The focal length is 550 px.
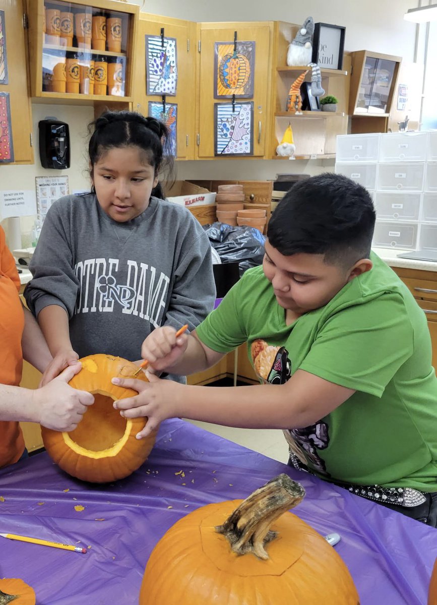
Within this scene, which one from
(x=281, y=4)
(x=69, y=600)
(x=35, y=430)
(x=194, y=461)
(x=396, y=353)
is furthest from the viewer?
(x=281, y=4)

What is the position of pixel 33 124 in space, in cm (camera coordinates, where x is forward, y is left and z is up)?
(288, 98, 94)

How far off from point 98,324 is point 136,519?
603mm

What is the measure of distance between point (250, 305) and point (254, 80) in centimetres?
276

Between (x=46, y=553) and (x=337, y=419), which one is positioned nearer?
(x=46, y=553)

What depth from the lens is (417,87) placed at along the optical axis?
17.0 feet

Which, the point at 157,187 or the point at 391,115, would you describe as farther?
the point at 391,115

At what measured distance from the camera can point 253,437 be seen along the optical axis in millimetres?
2816

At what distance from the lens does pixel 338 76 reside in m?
4.29

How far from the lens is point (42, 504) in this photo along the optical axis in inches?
36.4

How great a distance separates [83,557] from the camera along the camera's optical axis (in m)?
0.79

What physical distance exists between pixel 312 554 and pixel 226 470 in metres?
0.42

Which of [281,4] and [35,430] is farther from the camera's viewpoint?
[281,4]

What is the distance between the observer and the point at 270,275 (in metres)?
0.94

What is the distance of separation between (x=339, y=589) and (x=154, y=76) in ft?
9.82

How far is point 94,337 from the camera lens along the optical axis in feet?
4.57

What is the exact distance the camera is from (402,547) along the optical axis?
83 cm

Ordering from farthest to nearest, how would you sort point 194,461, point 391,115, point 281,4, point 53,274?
point 391,115
point 281,4
point 53,274
point 194,461

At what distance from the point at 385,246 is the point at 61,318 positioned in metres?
2.72

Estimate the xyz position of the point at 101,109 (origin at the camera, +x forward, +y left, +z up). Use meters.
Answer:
(3.07, 0.66, 1.08)

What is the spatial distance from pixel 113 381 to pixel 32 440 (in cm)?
175

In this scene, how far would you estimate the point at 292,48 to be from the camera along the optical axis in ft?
11.5

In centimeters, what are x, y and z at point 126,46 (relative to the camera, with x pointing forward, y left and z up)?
(281, 47, 132)
